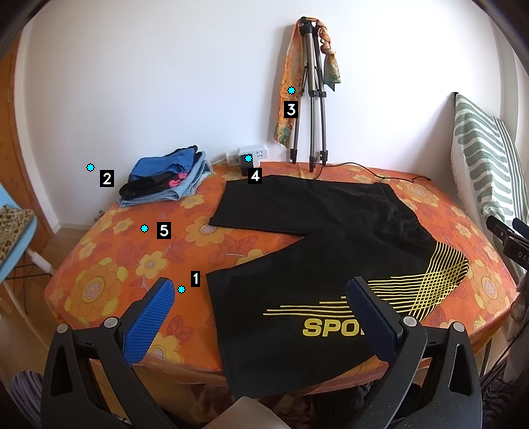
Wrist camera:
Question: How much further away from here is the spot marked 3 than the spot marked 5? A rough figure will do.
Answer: approx. 106 mm

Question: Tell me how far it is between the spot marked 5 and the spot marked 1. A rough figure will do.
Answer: approx. 224 mm

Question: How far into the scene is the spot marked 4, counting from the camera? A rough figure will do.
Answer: approx. 604 mm

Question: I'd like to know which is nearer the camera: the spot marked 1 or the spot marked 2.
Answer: the spot marked 1

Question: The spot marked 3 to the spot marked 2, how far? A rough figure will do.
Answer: approx. 1011 mm

